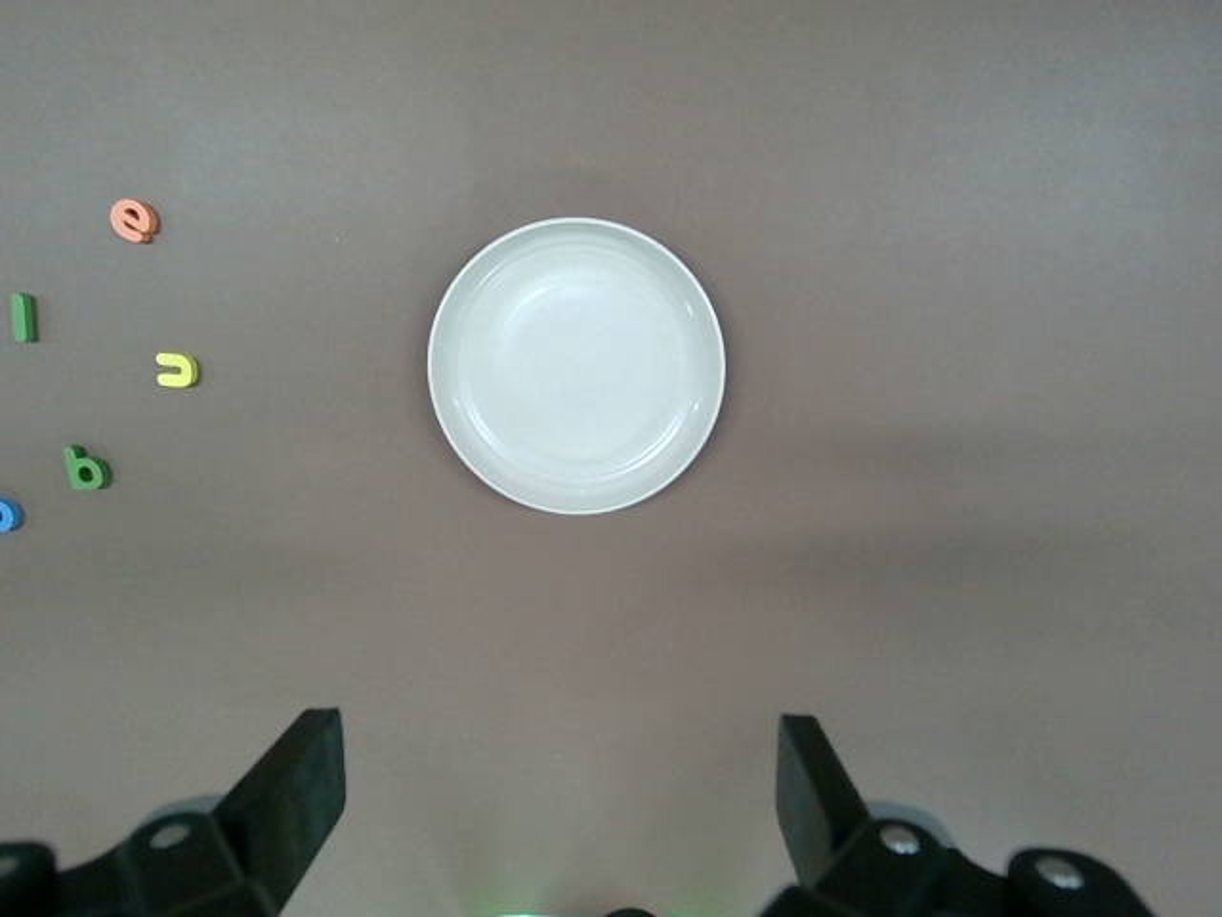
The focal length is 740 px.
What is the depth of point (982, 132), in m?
0.478
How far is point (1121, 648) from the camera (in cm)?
56.5
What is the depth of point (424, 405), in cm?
52.1
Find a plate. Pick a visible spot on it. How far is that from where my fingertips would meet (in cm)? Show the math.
Where the fingertips would meet: at (567, 730), depth ≈ 16.4 cm
Plate: at (575, 342), depth ≈ 50.6 cm
Ahead = object depth − fingertip depth = 50.6 − 16.4 = 34.2 cm
Right of the fingertips ≈ -1.7 cm
Down from the fingertips ≈ -14.1 cm
Total distance = √(ahead² + right² + down²) = √(34.2² + (-1.7)² + (-14.1)²) = 37.0 cm
